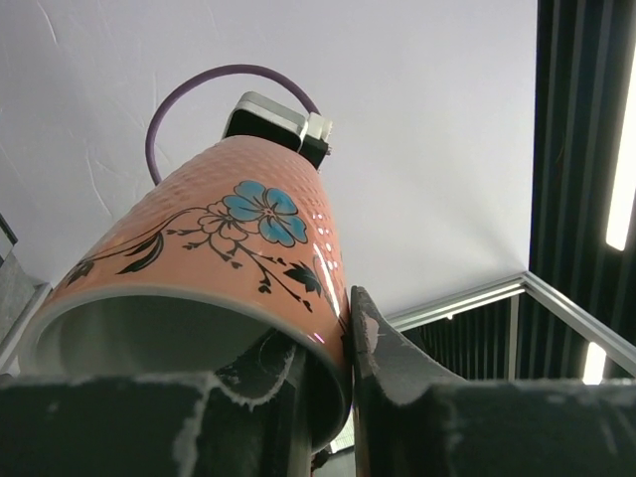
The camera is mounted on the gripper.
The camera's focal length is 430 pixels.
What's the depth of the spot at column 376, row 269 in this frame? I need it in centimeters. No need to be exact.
89 centimeters.
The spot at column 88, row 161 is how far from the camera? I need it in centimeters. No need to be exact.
67 centimeters.
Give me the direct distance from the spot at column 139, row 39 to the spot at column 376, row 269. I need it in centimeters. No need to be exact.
58 centimeters.
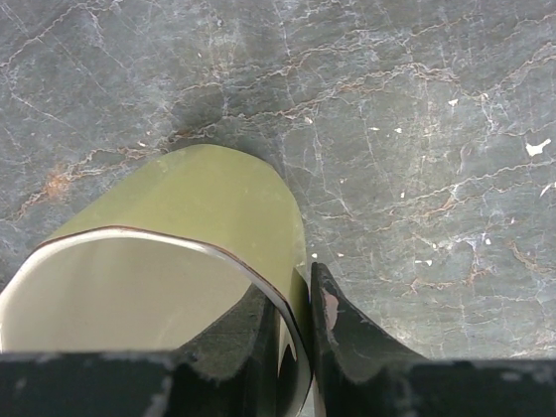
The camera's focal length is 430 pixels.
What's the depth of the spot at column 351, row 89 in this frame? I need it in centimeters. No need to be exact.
19 centimeters.
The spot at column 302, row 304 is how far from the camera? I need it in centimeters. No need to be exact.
13 centimeters.
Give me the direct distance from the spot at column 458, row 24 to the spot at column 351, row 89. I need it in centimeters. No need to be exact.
5 centimeters.
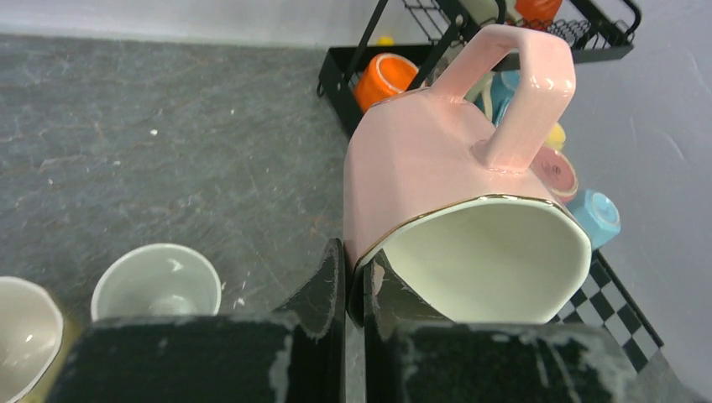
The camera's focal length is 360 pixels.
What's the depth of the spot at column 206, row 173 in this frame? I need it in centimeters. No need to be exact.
42 centimeters.
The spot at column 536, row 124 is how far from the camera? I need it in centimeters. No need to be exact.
10 centimeters.
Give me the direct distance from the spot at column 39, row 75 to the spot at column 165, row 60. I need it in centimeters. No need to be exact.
13 centimeters.
